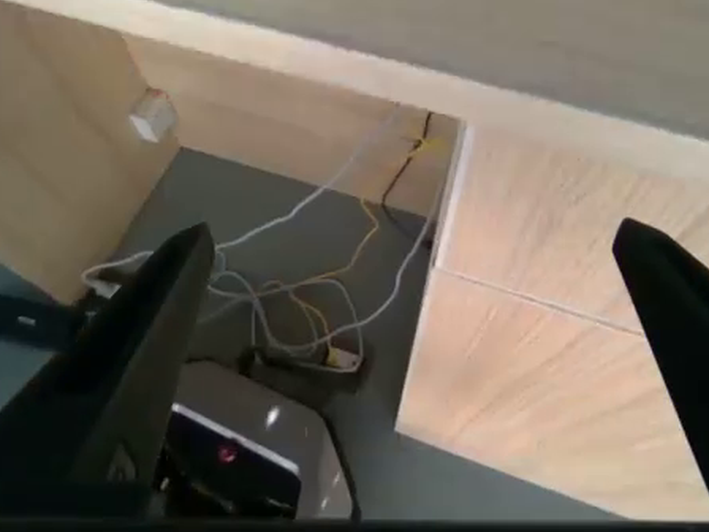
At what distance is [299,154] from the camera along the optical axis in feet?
3.79

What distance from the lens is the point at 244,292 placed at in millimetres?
1176

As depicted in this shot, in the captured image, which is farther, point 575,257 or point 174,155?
point 174,155

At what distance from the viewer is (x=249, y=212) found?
4.062 ft

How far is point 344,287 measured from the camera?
1154 millimetres

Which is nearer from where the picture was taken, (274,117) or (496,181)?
(496,181)

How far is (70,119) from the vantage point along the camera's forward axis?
972mm

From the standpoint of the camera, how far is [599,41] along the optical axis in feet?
0.58

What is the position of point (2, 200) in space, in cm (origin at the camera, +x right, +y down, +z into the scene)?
(-59.3, -11.1, 90.3)

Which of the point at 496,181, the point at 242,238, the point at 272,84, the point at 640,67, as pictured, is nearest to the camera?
the point at 640,67

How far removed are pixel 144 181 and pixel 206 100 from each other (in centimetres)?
26.0

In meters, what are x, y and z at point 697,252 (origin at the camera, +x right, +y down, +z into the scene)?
(0.152, -0.006, 0.223)

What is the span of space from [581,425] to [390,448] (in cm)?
55.7

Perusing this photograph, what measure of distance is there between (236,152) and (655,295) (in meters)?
1.23

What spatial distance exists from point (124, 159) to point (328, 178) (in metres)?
0.44

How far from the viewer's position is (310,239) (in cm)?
120.0

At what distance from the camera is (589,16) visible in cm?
18.0

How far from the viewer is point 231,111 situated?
110.2 centimetres

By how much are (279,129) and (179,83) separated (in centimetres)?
22.3

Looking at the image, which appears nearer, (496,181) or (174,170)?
(496,181)

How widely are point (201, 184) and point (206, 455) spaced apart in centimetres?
67.3

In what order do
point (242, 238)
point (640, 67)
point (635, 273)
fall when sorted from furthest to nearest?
point (242, 238) → point (640, 67) → point (635, 273)

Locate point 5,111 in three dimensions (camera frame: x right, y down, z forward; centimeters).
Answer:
(-55.6, -24.7, 85.2)
